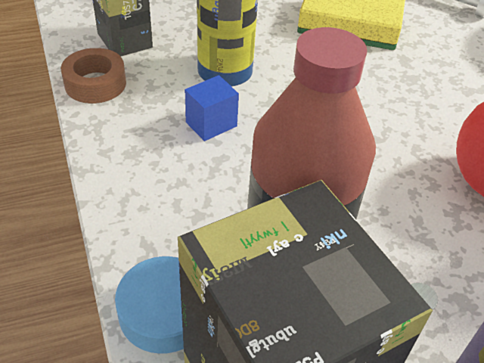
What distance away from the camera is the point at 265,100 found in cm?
50.5

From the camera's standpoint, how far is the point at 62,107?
487 mm

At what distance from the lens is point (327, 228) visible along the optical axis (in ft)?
0.81

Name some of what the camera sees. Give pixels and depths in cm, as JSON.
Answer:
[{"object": "block", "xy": [211, 107], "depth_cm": 44.6}]

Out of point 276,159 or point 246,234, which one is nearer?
point 246,234

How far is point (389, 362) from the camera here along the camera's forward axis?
0.799 feet

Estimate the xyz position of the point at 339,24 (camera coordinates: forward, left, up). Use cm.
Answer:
(55.7, -9.2, 14.7)

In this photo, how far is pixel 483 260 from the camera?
40.0 cm

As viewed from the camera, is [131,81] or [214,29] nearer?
[214,29]

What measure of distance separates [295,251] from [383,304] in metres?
0.04

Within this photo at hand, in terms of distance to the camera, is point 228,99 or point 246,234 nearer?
point 246,234

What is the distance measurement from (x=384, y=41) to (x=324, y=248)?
36.9 cm

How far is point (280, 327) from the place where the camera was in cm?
21.5

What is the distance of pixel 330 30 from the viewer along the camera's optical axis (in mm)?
260

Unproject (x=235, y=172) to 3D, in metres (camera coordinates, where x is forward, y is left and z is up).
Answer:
(0.446, 0.005, 0.007)

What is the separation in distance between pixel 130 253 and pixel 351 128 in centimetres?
18.9

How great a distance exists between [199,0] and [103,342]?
0.88 meters

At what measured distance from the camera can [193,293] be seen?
0.25 m
